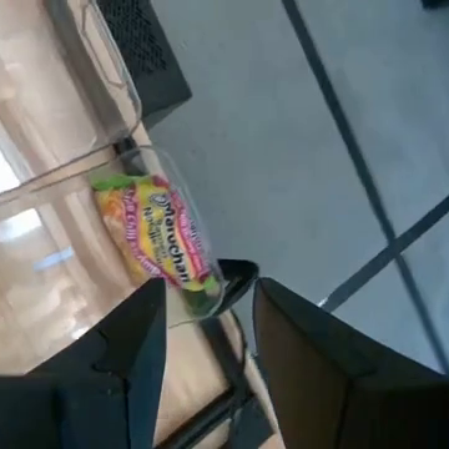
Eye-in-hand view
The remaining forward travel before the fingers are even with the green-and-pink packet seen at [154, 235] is 26.3 centimeters.
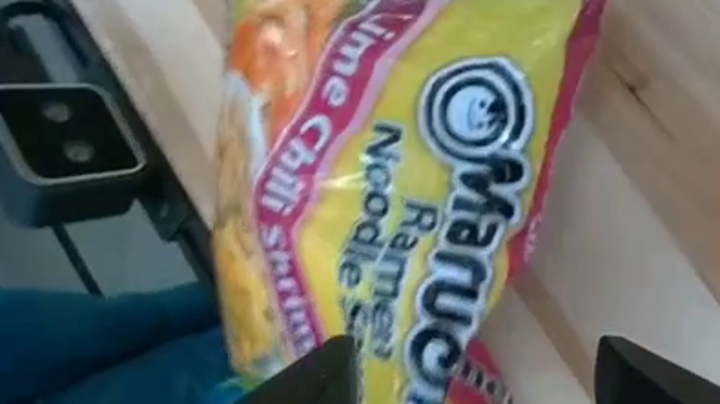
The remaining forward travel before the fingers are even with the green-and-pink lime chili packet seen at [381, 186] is 2.7 centimeters.
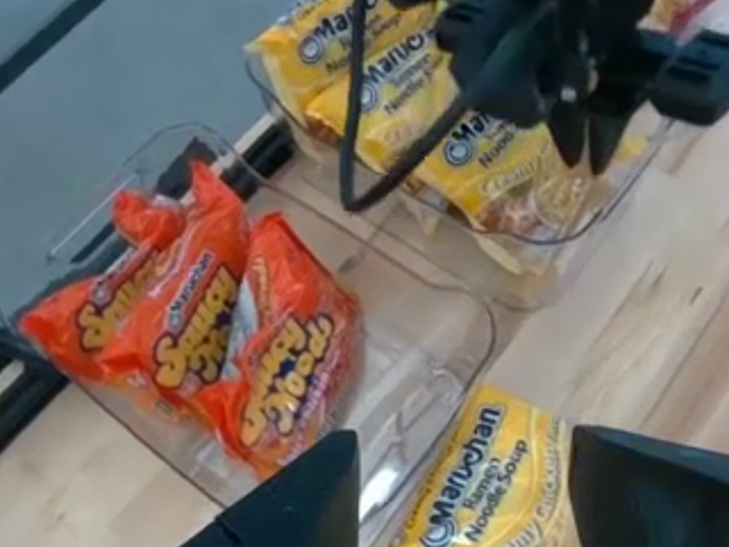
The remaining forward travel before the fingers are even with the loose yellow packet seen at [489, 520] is 24.3 centimeters.
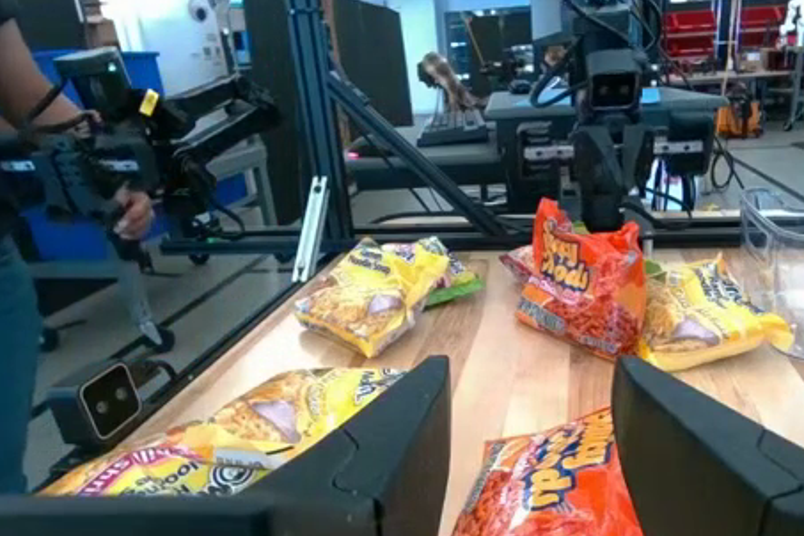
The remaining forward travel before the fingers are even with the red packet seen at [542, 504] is 10.3 centimeters.
